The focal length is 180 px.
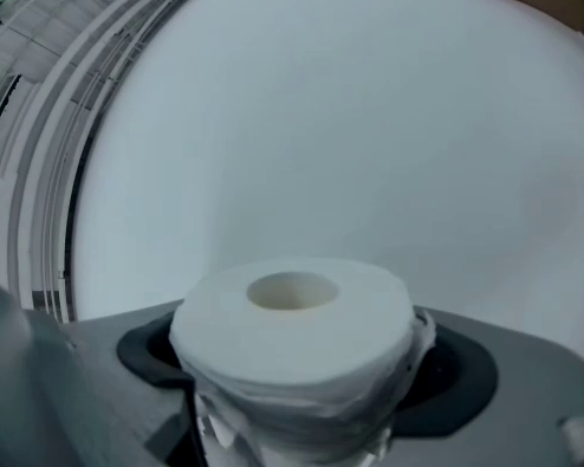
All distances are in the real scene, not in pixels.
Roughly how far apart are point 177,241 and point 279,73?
330 millimetres

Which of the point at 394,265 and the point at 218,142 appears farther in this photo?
the point at 218,142

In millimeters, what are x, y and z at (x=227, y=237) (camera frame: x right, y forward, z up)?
(-88, 236, -6)

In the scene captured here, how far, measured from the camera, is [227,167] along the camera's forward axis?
0.808ft

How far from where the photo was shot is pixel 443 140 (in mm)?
146

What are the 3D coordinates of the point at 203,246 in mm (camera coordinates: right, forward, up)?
(-130, 251, -21)

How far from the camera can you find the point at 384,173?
17.0 centimetres

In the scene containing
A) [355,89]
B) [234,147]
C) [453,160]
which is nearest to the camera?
[453,160]

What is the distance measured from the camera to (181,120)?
306 mm

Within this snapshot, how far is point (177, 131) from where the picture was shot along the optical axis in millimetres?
303

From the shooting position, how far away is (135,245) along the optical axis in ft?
1.06

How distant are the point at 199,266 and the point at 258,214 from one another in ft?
0.41

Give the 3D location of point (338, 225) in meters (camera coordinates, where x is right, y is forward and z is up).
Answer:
(0.050, 0.186, 0.008)

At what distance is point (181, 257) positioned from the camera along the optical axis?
26.7 centimetres

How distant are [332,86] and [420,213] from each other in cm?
20.1

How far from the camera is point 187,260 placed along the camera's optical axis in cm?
26.1

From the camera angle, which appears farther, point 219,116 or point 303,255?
point 219,116

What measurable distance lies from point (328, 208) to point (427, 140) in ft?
0.46

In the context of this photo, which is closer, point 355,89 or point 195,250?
point 355,89

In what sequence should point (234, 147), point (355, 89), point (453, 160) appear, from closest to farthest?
point (453, 160) → point (355, 89) → point (234, 147)

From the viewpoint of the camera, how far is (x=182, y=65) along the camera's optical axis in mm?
361

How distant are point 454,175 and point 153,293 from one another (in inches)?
19.54

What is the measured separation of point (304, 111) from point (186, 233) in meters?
0.26
